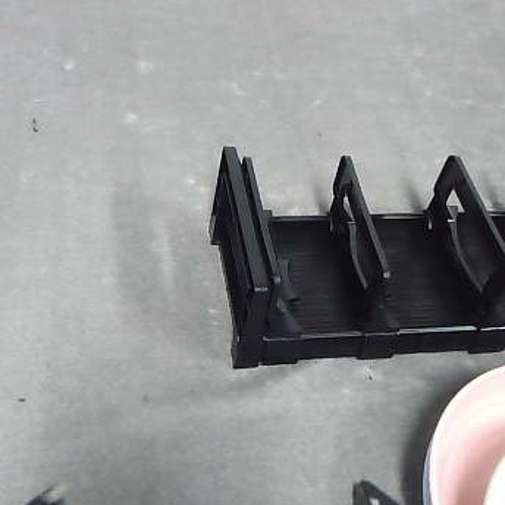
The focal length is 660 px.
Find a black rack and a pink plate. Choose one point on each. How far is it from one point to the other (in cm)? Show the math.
Black rack: at (435, 285), depth ≈ 46.4 cm
Pink plate: at (479, 433), depth ≈ 41.2 cm
Offset in the image plane ≈ 9.7 cm
Depth offset = 46.4 - 41.2 = 5.2 cm
Distance = sqrt(offset in the image plane^2 + depth offset^2) = sqrt(9.7^2 + 5.2^2) = 11.0 cm
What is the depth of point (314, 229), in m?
0.482
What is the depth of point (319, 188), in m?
0.524
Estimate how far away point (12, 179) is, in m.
0.493
